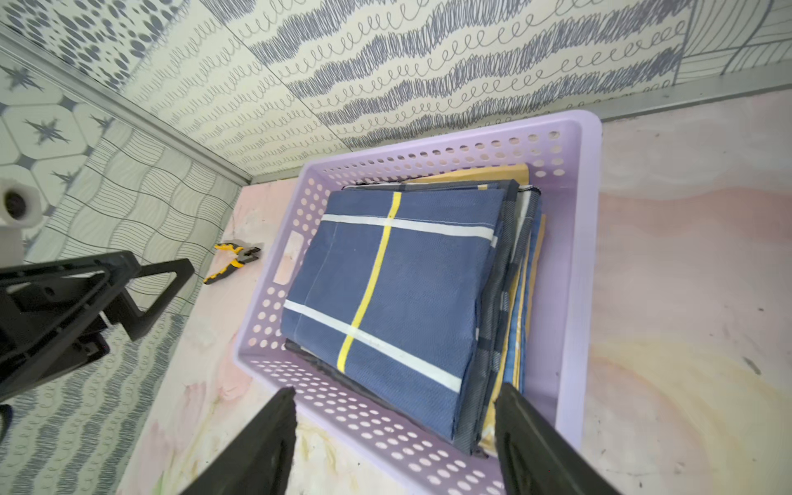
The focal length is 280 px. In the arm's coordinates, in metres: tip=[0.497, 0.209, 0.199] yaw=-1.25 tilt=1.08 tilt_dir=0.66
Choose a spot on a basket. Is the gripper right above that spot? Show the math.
Basket: pixel (557, 141)
Where the gripper would land: (509, 409)
Error right in the picture ~ 0.085 m
Error up in the picture ~ 0.174 m
Picture right, in the arm's axes = (cos(yaw), sin(yaw)) = (cos(-1.25), sin(-1.25)) = (0.315, -0.949)
Picture up, in the arm's axes = (-sin(yaw), cos(yaw)) = (0.949, 0.315)
Move = error right * picture right + error up * picture up = 0.085 * (0.315, -0.949) + 0.174 * (0.949, 0.315) = (0.192, -0.026) m
Goal = tip + move = (0.497, 0.209) + (0.192, -0.026) = (0.689, 0.183) m
Length of the move = sqrt(0.192**2 + (-0.026)**2) = 0.194 m
Lined up (within 0.02 m)? 0.194 >= 0.02, so no
